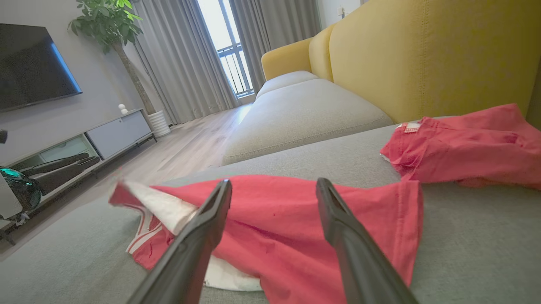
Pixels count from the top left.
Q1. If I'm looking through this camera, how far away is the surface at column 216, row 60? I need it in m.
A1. 3.403 m

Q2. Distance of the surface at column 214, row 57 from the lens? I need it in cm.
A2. 339.1 cm

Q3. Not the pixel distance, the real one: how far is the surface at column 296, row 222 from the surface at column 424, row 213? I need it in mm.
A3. 132 mm

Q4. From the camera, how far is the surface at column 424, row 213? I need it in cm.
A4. 20.9 cm

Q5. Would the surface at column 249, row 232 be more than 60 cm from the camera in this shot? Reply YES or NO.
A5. NO

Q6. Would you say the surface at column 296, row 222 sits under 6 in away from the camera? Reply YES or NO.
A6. NO

